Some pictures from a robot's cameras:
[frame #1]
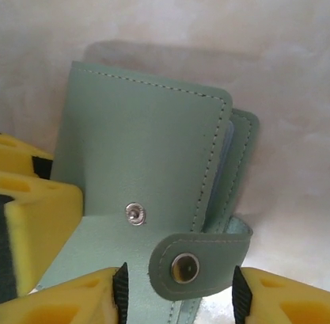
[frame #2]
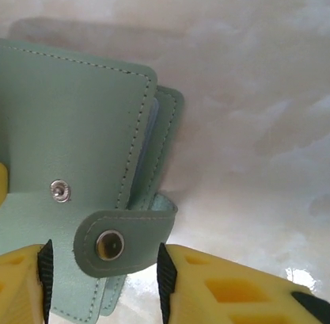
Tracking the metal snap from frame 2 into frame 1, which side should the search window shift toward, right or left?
right
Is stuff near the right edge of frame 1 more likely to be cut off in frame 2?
no
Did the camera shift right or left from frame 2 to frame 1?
left
